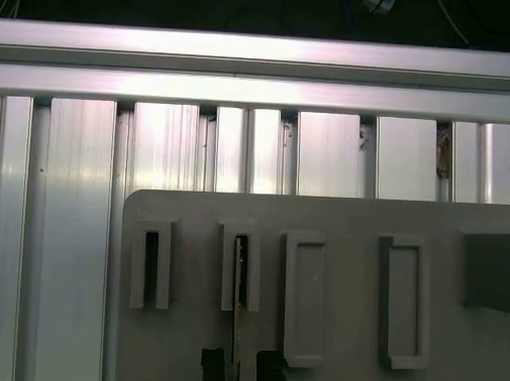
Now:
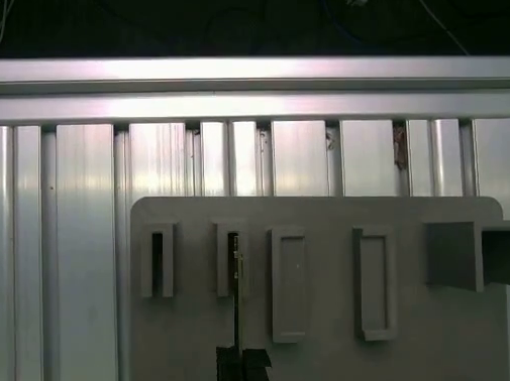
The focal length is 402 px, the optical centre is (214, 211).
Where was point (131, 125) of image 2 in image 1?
[138, 104]
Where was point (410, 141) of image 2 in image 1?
[456, 147]
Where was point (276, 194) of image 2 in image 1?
[297, 194]
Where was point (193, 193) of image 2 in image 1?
[202, 187]
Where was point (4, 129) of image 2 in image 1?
out of view
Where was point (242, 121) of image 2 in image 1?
[266, 109]
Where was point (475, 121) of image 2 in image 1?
out of view
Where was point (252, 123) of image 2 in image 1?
[277, 112]
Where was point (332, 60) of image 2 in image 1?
[373, 48]
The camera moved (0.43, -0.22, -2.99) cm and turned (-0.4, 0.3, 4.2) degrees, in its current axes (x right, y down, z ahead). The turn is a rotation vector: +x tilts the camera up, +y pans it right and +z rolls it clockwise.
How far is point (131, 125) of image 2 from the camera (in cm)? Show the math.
Match in image 1: (138, 104)
Lens distortion: small
Corrected for the turn = (138, 104) rotated by (0.4, -0.3, -4.2) degrees = (128, 107)
Disparity in y = 107 - 125 = -18 px
Pixels from centre = 107 - 211 = -104 px
Depth = (focal length · move down - pixels from centre · move ahead) / disparity = (402 · (-0.22) - (-104) · (-2.99)) / (-18) = (-88.44 - 310.96) / (-18) = -399.4 / (-18) = 22.2 cm
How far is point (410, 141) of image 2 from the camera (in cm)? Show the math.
Match in image 1: (456, 147)
Lens distortion: small
Corrected for the turn = (456, 147) rotated by (0.4, -0.3, -4.2) degrees = (448, 127)
Disparity in x = 448 - 410 = 38 px
Pixels from centre = 448 - 214 = 234 px
Depth = (focal length · move right - pixels from centre · move ahead) / disparity = (402 · 0.43 - 234 · (-2.99)) / 38 = (172.86 - (-699.66)) / 38 = 872.52 / 38 = 23.0 cm
